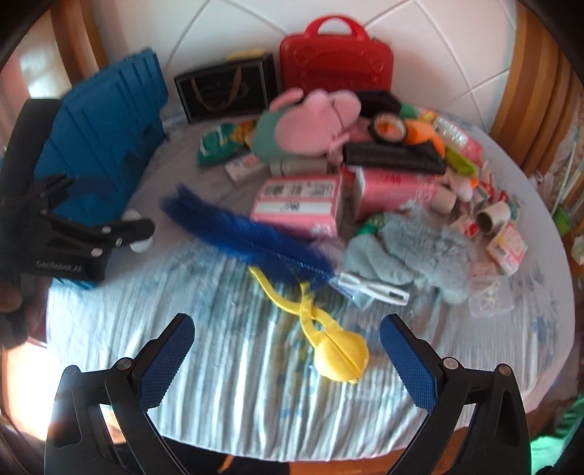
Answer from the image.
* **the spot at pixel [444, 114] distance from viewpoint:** 57.1 centimetres
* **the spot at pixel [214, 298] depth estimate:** 29.0 centimetres
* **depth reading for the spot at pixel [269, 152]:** 32.1 centimetres
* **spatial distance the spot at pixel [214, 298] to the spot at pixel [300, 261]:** 12.6 centimetres
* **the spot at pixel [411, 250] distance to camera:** 22.5 centimetres
